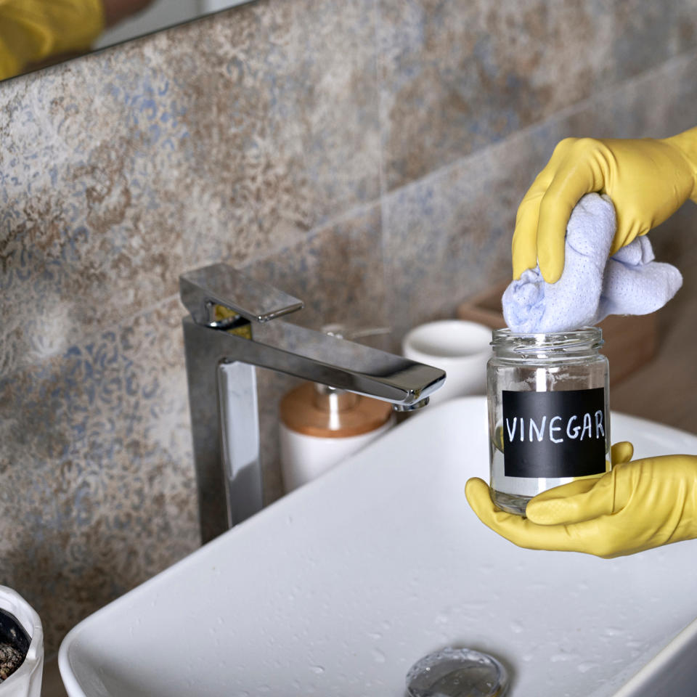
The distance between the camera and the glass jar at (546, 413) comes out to 93.0cm.
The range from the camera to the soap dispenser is 121.5cm.
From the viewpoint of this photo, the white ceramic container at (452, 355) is 134.2cm away.
